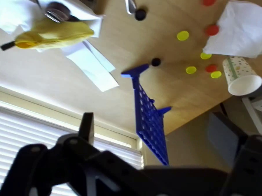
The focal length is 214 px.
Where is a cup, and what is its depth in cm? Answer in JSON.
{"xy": [240, 73], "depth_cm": 61.2}
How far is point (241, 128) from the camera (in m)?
1.245
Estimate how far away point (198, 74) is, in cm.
74.2
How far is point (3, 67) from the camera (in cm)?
74.7
